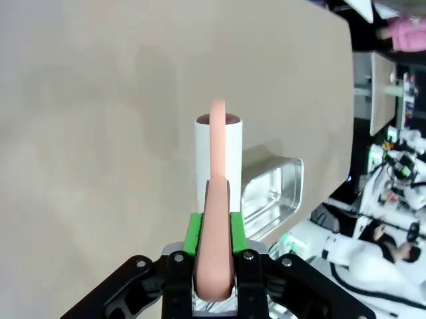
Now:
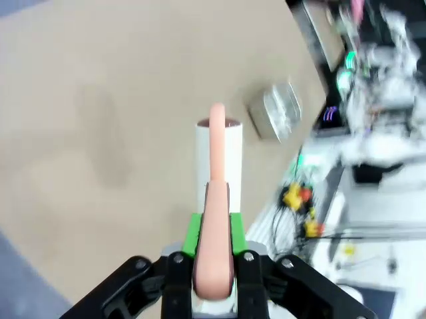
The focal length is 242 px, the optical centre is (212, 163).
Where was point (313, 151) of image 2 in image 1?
[301, 233]
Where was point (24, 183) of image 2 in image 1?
out of view
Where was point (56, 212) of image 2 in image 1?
out of view
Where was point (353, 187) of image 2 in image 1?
hidden
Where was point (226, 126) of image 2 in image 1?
moved
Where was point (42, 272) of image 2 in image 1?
out of view
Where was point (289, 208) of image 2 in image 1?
hidden
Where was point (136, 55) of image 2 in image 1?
[68, 76]
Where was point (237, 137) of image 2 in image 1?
moved
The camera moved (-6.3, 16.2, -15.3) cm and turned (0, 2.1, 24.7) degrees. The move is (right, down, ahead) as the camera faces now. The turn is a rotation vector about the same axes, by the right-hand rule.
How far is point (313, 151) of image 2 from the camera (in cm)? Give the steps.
In image 1: (301, 233)
Lens distortion: too large to triangulate
Depth by eye ≈ 103.4 cm
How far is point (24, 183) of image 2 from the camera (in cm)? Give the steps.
In image 1: out of view, so can't triangulate
Depth by eye ≈ 24.0 cm
